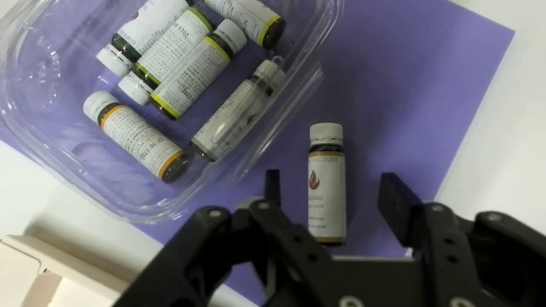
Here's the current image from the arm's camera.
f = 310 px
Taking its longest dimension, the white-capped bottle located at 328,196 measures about 0.08 metres.
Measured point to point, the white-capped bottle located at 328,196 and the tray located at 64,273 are 0.17 metres apart.
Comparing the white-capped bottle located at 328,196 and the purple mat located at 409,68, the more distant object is the purple mat.
